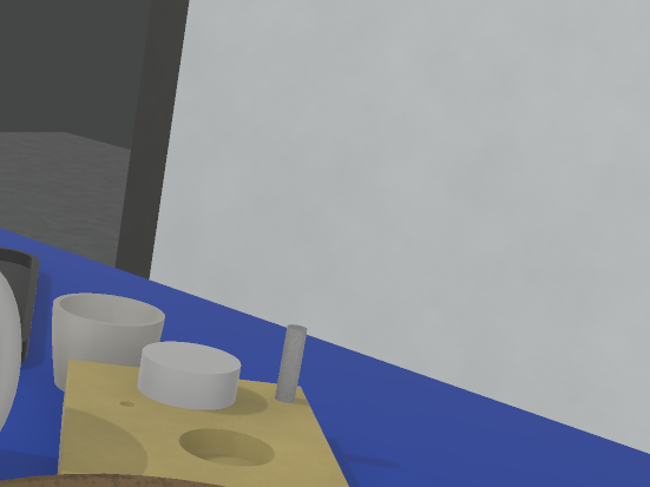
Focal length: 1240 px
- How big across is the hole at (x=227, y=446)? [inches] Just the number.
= 1.5
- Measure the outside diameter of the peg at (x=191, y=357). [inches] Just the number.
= 1.7
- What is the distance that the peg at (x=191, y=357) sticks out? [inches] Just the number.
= 0.6
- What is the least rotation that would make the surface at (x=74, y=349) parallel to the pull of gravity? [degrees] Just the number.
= 7
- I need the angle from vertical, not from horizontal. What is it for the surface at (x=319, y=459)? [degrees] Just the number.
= 90
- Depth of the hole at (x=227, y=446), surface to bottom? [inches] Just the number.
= 0.4
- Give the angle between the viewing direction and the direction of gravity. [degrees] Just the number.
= 79
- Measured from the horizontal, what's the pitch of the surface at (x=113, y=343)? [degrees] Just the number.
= 84
